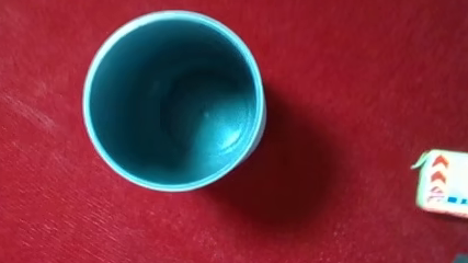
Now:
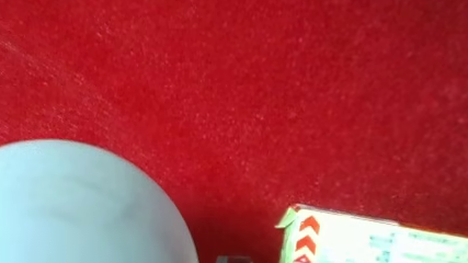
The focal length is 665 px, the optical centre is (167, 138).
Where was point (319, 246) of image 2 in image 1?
[449, 178]
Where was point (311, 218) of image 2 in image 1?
[441, 157]
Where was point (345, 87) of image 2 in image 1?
[461, 56]
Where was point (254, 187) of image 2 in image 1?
[392, 140]
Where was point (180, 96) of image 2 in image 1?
[327, 73]
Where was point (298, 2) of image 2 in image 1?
out of view
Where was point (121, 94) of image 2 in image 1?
[281, 75]
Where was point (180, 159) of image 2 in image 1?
[330, 121]
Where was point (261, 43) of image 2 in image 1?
[389, 28]
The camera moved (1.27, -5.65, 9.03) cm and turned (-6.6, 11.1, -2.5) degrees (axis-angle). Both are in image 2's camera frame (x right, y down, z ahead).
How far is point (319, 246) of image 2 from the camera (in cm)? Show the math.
In image 1: (449, 178)
Lens distortion: small
With the camera's turn undone = (449, 178) rotated by (6.6, -11.1, 2.5) degrees = (306, 110)
Parallax in y = 110 − 246 = -136 px
Pixels from centre = 110 − 138 = -28 px
Depth = (focal length × move down − pixels from centre × move ahead) / parallax = (665 × (-5.65) − (-28) × 9.03) / (-136) = (-3757.25 − (-252.84)) / (-136) = -3504.41 / (-136) = 25.8 cm
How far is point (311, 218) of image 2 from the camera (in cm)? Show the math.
In image 1: (441, 157)
Lens distortion: small
With the camera's turn undone = (441, 157) rotated by (6.6, -11.1, 2.5) degrees = (301, 90)
Parallax in y = 90 − 218 = -128 px
Pixels from centre = 90 − 138 = -48 px
Depth = (focal length × move down − pixels from centre × move ahead) / parallax = (665 × (-5.65) − (-48) × 9.03) / (-128) = (-3757.25 − (-433.44)) / (-128) = -3323.81 / (-128) = 26.0 cm
